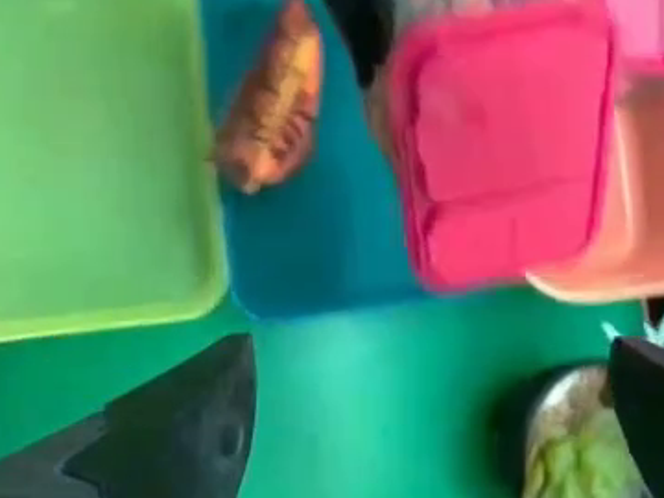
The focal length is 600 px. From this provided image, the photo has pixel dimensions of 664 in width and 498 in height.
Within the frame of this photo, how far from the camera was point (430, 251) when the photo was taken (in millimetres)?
132

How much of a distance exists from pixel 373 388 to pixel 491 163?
0.23 meters

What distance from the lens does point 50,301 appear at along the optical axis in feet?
1.00

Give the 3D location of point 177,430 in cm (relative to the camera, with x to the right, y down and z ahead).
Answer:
(-1.9, 2.3, 7.6)

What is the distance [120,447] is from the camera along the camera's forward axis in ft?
0.23

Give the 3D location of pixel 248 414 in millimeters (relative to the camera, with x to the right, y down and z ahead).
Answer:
(-14, 27, 101)

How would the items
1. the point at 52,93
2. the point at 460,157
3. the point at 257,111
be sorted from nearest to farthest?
the point at 460,157 → the point at 257,111 → the point at 52,93

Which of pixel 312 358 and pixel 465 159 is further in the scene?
pixel 312 358

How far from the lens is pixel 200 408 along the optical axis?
0.08m

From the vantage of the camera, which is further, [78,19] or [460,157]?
[78,19]

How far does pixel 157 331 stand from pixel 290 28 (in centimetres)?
16.6

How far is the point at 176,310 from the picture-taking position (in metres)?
0.26

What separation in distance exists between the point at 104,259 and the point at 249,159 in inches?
4.52

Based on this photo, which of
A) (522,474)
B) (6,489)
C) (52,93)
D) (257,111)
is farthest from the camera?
(52,93)

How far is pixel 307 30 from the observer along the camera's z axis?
0.25 metres

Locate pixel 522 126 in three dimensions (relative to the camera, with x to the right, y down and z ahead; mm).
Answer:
(38, -24, 118)

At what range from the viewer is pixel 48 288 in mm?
304

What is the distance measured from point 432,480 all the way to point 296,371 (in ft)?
0.32

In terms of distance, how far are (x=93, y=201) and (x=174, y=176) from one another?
41mm

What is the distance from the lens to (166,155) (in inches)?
12.65

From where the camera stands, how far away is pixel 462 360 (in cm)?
33.9

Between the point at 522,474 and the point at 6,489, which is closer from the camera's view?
the point at 6,489
